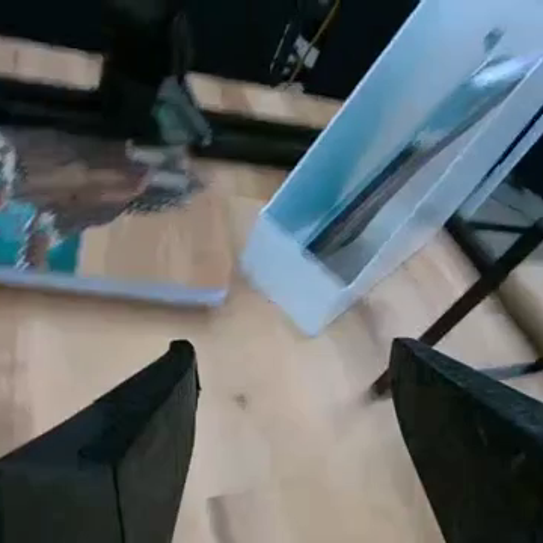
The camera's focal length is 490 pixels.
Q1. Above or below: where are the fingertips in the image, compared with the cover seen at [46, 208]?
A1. In the image, the fingertips are below the cover seen at [46, 208].

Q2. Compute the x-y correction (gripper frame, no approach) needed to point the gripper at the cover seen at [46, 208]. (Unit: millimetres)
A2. You'd move 158 mm left and 25 mm down.

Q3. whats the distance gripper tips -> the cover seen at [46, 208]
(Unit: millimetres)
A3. Looks like 295 mm.

